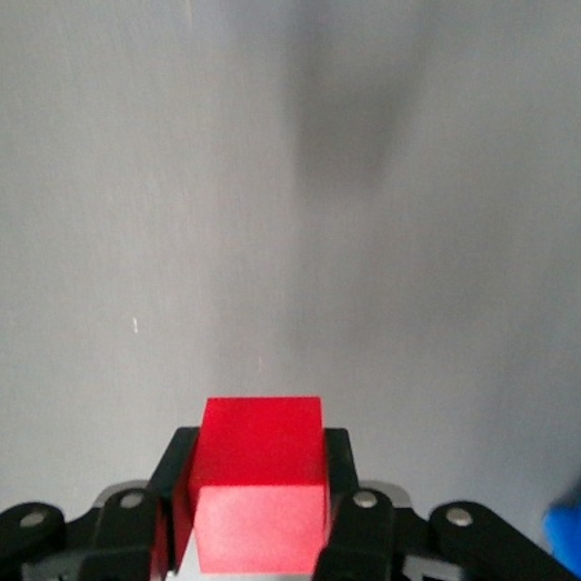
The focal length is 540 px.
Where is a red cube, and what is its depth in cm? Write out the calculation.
Pixel: (258, 479)
Opposite edges: (258, 398), (258, 573)
Size in the image = 573 − 398 = 175 px
Real size ≈ 4.4 cm
Distance = focal length × real size ÷ size in the image = 540 × 4.4 ÷ 175 = 13.6 cm
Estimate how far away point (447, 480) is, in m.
0.352
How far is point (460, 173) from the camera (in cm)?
24.2
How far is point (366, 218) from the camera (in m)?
0.252
